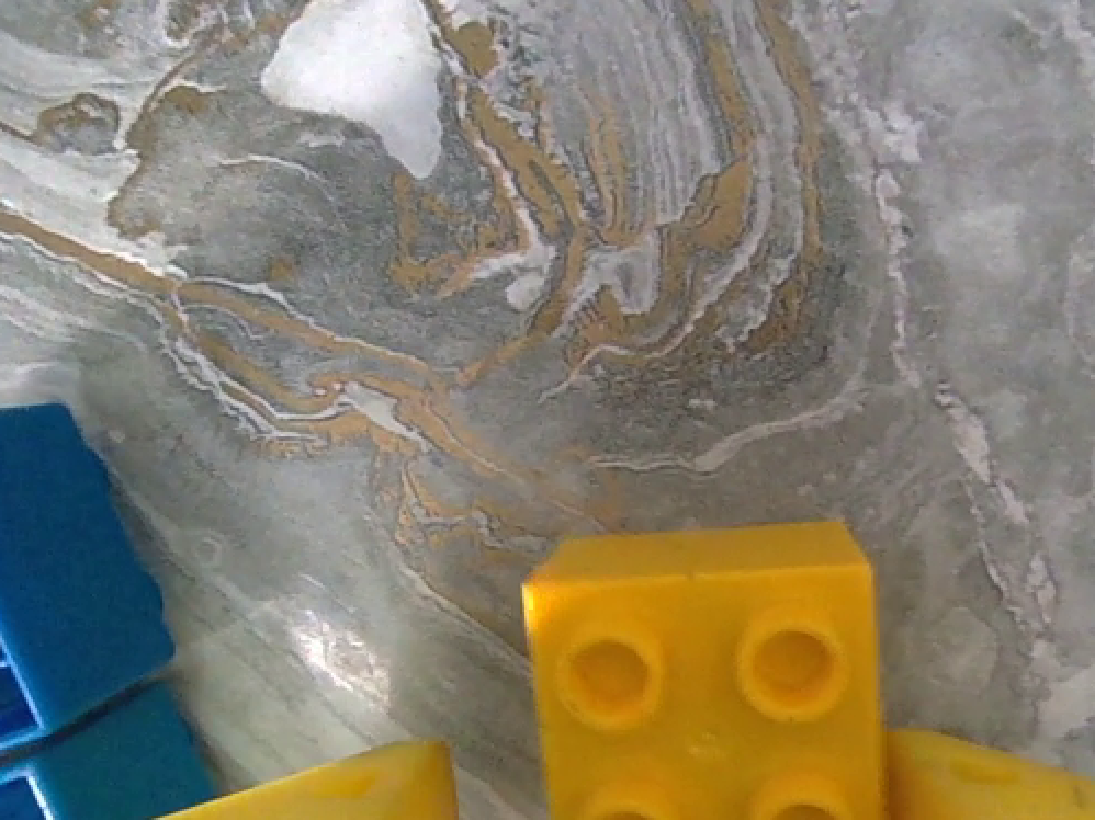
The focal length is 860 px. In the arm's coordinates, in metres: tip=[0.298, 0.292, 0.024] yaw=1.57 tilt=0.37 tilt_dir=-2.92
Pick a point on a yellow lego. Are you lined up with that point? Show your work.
Yellow lego: at (707, 702)
Going straight down, the gripper lands at: (664, 776)
Error right in the image ≈ 0.005 m
Error up in the image ≈ 0.014 m
Image right, in the arm's axes = (cos(yaw), sin(yaw)) = (cos(1.57), sin(1.57)) = (0.001, 1.000)
Image up, in the arm's axes = (-sin(yaw), cos(yaw)) = (-1.000, 0.001)
Move = error right × image right + error up × image up = 0.005 × (0.001, 1.000) + 0.014 × (-1.000, 0.001) = (-0.014, 0.005) m
New position = tip + move = (0.298, 0.292) + (-0.014, 0.005) = (0.284, 0.297) m
Length of the move = √((-0.014)² + 0.005²) = 0.015 m
Lined up (within 0.02 m)? 0.015 < 0.02, so yes
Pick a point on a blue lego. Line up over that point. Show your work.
Blue lego: at (53, 604)
Going straight down, the gripper lands at: (664, 776)
Error right in the image ≈ -0.061 m
Error up in the image ≈ 0.022 m
Image right, in the arm's axes = (cos(yaw), sin(yaw)) = (cos(1.57), sin(1.57)) = (0.001, 1.000)
Image up, in the arm's axes = (-sin(yaw), cos(yaw)) = (-1.000, 0.001)
Move = error right × image right + error up × image up = -0.061 × (0.001, 1.000) + 0.022 × (-1.000, 0.001) = (-0.022, -0.061) m
New position = tip + move = (0.298, 0.292) + (-0.022, -0.061) = (0.276, 0.231) m
Length of the move = √((-0.022)² + (-0.061)²) = 0.065 m
Lined up before moving (within 0.02 m)? 0.065 ≥ 0.02, so no
